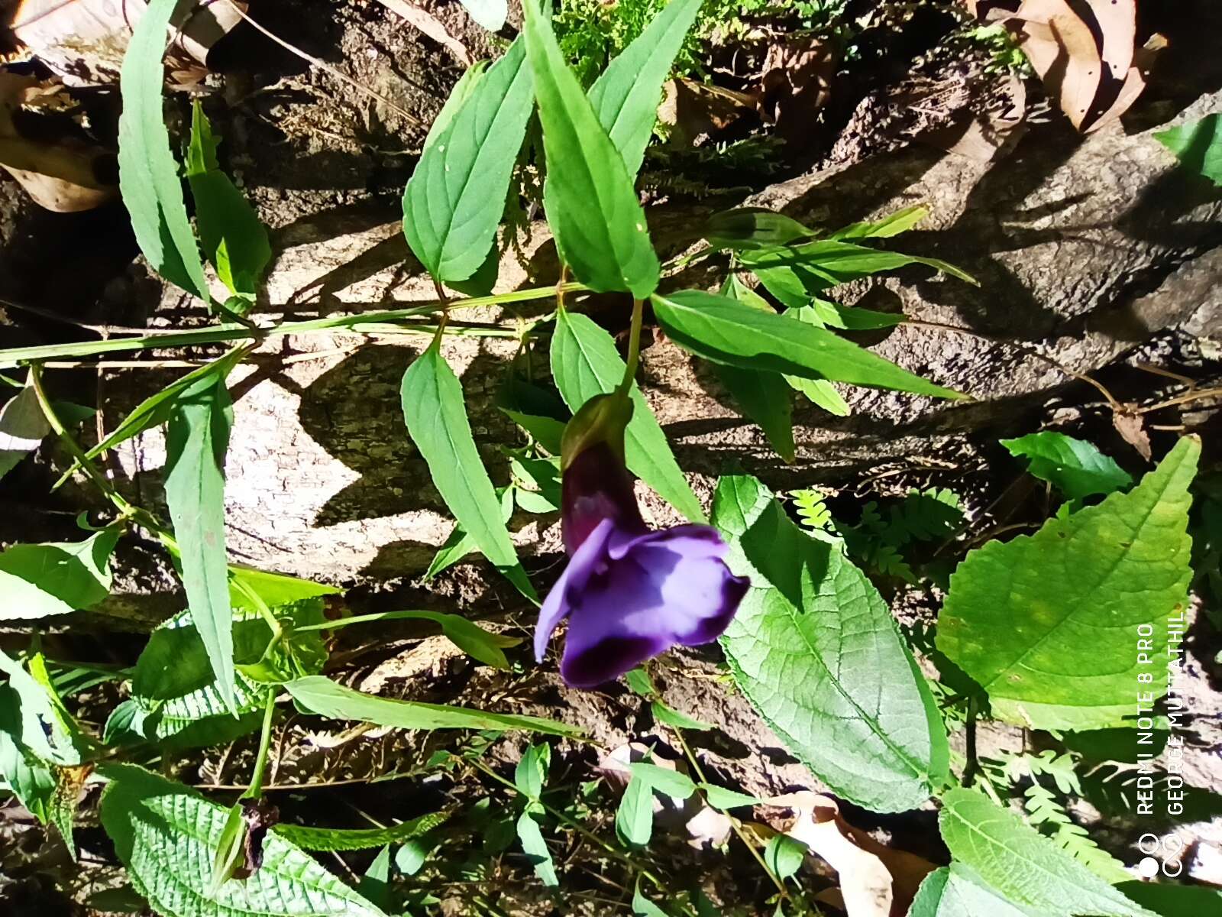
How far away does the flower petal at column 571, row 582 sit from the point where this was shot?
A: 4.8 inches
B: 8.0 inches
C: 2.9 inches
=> A
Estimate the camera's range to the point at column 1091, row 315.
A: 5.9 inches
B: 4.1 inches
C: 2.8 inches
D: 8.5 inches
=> D
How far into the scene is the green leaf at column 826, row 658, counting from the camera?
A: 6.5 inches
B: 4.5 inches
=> A
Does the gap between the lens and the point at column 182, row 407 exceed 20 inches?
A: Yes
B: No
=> B
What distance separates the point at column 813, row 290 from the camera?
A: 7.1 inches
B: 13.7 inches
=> A
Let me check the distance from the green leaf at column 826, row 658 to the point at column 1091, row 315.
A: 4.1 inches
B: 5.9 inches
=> A
